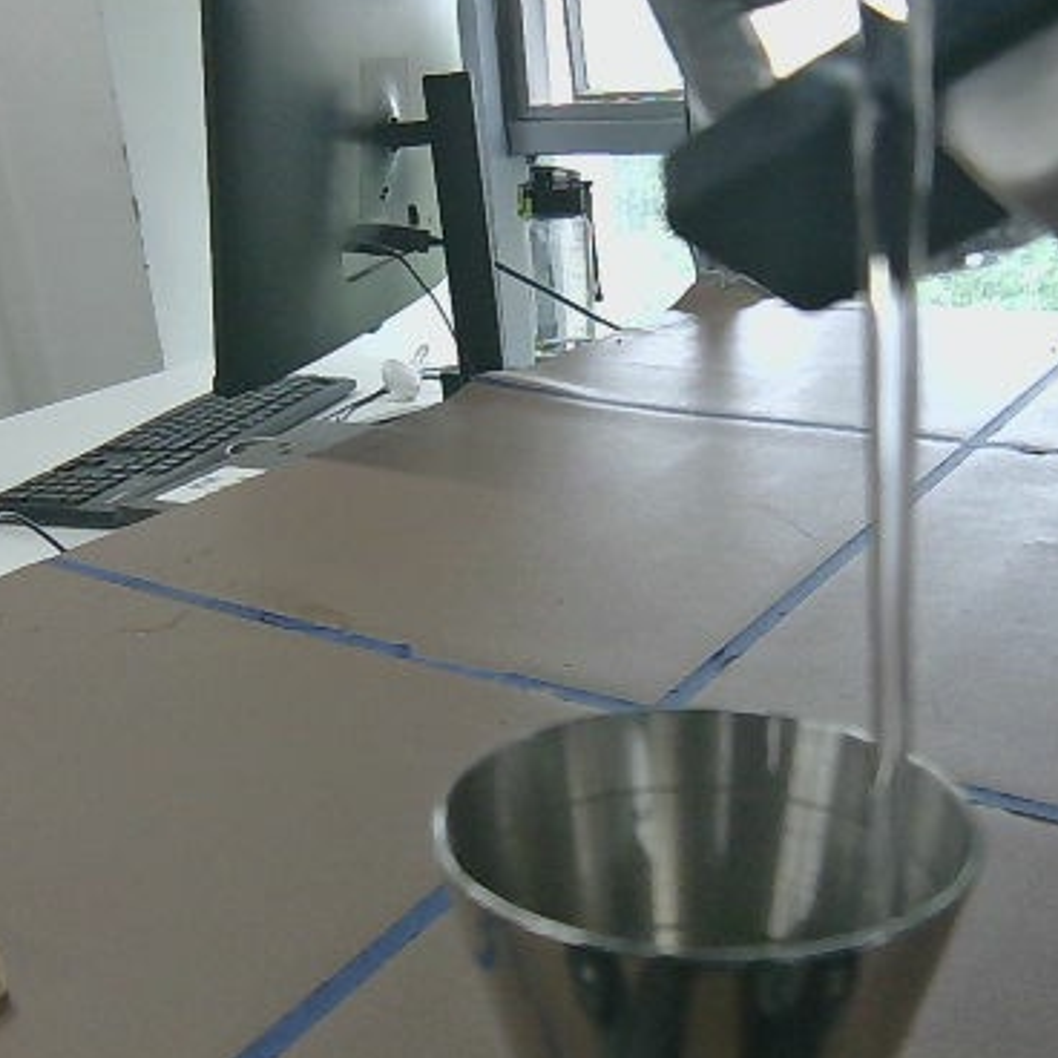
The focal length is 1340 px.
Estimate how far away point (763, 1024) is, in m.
0.14
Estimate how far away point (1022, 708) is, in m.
0.53
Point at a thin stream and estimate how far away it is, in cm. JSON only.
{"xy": [901, 447], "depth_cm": 15.5}
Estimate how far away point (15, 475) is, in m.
1.26
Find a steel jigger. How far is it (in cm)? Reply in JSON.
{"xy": [700, 964], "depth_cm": 13.9}
